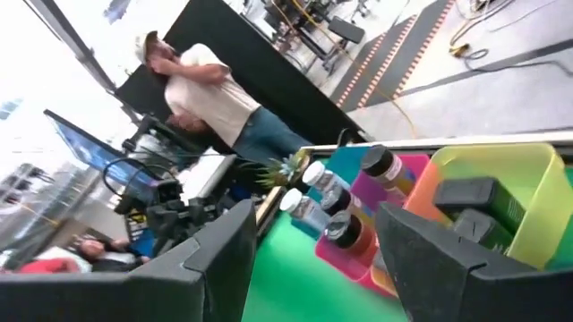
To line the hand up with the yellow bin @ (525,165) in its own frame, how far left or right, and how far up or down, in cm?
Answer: 23.3 cm to the right and 5.2 cm down
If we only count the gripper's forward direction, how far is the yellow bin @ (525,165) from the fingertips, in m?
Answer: Approximately 0.183 m
